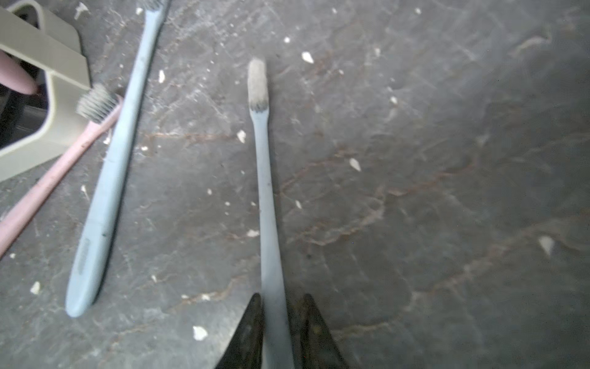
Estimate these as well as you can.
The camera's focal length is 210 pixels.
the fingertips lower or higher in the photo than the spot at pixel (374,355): higher
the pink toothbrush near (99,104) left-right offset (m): left 0.101
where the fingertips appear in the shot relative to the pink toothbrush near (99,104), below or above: below
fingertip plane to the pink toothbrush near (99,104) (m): 0.055
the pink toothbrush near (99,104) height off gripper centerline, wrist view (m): up 0.074
